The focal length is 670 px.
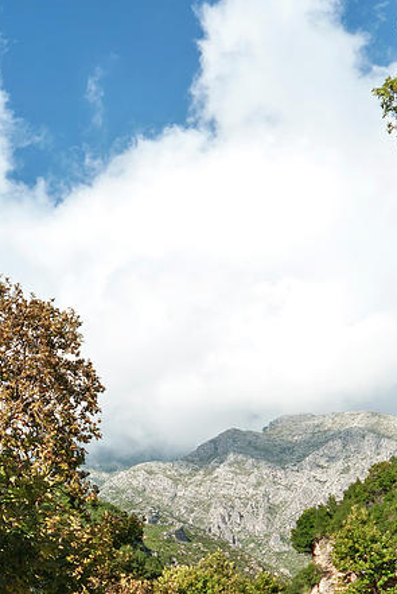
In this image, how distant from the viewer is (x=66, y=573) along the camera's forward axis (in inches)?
437

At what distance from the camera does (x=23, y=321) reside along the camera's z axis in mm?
27973

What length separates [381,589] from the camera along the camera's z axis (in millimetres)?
45523

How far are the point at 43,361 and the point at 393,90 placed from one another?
16.6 metres

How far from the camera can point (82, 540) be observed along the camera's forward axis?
22.2 metres

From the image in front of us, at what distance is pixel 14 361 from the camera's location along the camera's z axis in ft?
89.9

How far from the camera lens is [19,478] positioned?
11.2 m

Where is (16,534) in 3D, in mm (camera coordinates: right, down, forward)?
(-2522, 3323, 9380)

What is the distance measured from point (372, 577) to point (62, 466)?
3044 centimetres

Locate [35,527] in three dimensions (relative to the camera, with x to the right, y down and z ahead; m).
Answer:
(-2.34, 3.34, 9.70)

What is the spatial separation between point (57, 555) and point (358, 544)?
41.0 m

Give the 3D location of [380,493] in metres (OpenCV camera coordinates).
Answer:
(17.22, 18.68, 60.96)

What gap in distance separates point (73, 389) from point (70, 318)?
2.97 metres

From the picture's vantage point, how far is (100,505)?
2487 centimetres

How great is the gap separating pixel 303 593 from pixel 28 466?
54400 millimetres

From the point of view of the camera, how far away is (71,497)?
22393 mm

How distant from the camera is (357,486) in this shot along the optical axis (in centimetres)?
6513

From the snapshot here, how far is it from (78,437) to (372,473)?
45.7 metres
